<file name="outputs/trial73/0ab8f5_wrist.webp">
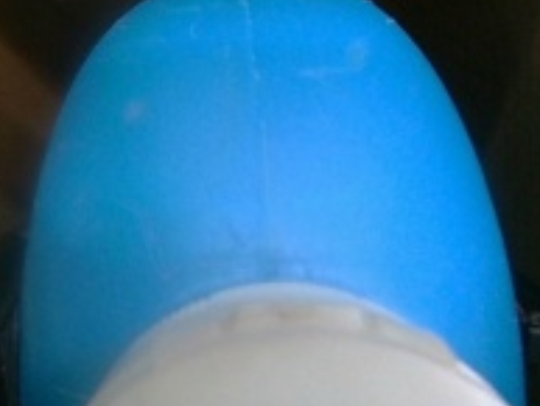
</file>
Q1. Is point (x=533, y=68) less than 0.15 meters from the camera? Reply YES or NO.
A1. YES

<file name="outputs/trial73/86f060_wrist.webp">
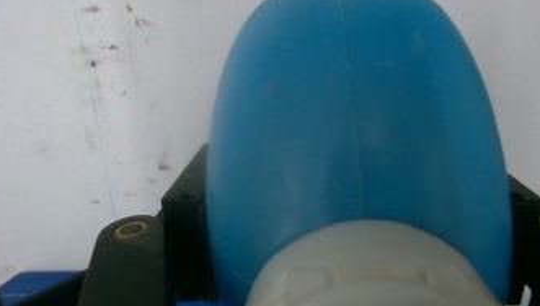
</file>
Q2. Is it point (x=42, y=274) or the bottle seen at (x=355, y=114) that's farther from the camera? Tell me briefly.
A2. As for point (x=42, y=274) and the bottle seen at (x=355, y=114), the farther away is point (x=42, y=274).

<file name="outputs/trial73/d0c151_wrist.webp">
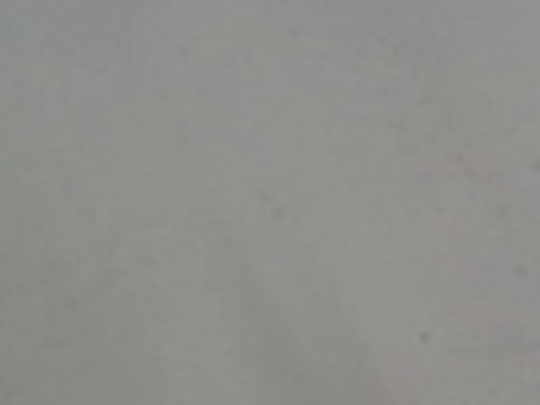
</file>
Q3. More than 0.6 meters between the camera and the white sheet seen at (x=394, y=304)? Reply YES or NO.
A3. NO

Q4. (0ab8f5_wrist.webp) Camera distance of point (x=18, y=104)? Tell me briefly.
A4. The camera is separated from point (x=18, y=104) by 0.119 meters.

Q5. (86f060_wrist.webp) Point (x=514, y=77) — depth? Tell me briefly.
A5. Relative to the camera, point (x=514, y=77) sits at a depth of 0.190 meters.

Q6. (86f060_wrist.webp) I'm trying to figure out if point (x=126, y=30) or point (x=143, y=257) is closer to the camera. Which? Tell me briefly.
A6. Depth-wise, of point (x=126, y=30) and point (x=143, y=257), the nearer is point (x=143, y=257).

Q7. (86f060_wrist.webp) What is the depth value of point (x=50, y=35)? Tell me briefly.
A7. The camera is separated from point (x=50, y=35) by 0.222 meters.

